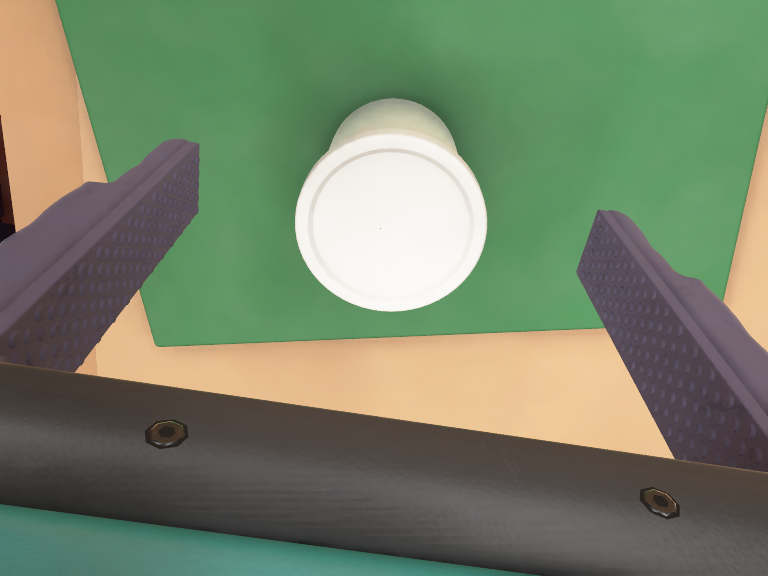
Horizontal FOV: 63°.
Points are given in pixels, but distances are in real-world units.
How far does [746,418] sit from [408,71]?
0.226 m

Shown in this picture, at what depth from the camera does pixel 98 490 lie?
0.208 ft

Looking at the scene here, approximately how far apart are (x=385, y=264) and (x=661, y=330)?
121mm

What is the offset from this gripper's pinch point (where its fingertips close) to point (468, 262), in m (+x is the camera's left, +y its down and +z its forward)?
(-0.029, 0.016, 0.041)

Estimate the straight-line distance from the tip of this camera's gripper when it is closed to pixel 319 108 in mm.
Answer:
120

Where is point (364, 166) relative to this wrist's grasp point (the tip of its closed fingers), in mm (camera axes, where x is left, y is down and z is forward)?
(11, -19, 25)

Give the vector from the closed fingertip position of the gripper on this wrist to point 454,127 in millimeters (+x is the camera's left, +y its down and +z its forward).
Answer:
(-31, -53, 100)

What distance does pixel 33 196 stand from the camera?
34.2 cm

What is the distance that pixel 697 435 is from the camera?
0.130 meters

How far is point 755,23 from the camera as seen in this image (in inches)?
11.07

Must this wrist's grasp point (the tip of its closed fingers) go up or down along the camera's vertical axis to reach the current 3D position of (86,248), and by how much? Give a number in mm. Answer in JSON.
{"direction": "down", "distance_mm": 18}

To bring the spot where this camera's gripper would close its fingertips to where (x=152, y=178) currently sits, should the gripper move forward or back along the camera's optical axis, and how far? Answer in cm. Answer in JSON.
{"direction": "back", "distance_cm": 4.1}

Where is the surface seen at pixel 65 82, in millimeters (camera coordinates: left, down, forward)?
(159, -102, 312)

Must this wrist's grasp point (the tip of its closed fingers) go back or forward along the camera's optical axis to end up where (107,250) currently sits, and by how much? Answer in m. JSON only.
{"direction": "back", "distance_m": 0.070}

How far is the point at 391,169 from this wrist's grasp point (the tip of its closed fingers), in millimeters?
31

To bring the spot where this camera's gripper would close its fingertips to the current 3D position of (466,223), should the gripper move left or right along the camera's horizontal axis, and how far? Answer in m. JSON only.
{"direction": "right", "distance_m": 0.028}

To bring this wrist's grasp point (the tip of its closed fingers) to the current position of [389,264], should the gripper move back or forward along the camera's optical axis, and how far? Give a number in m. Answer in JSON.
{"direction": "forward", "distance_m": 0.044}

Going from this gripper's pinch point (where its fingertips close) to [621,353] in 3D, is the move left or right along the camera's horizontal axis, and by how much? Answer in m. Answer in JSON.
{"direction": "right", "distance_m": 0.061}

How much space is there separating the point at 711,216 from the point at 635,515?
0.297 m

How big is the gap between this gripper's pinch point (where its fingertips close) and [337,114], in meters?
0.118
